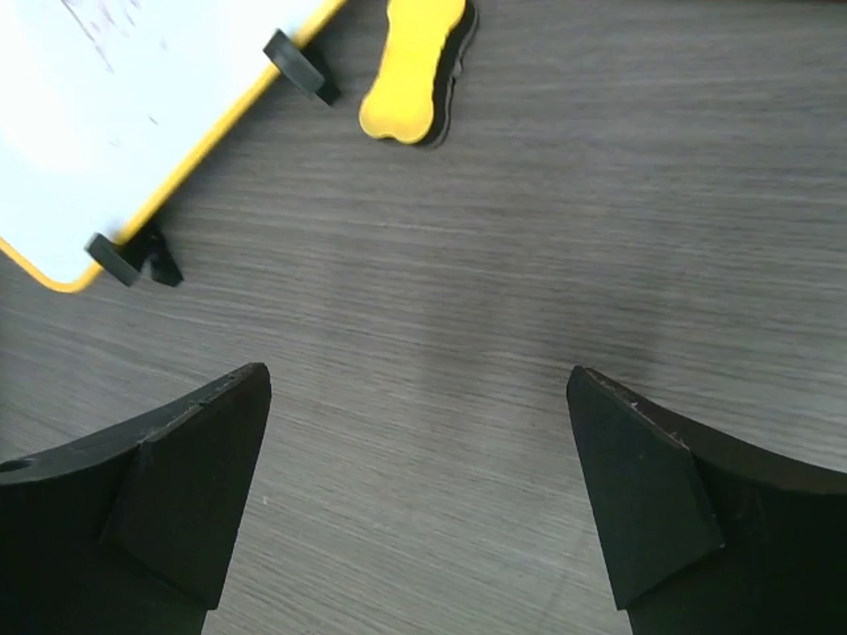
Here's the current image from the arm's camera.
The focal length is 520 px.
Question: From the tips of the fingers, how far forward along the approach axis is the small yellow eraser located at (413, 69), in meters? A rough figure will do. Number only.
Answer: 0.15

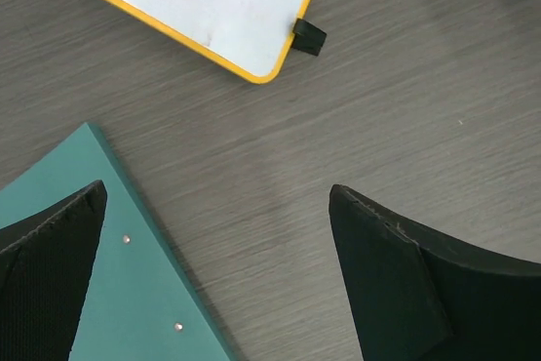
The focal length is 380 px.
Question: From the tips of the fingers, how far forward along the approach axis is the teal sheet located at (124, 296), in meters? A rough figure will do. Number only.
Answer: 0.03

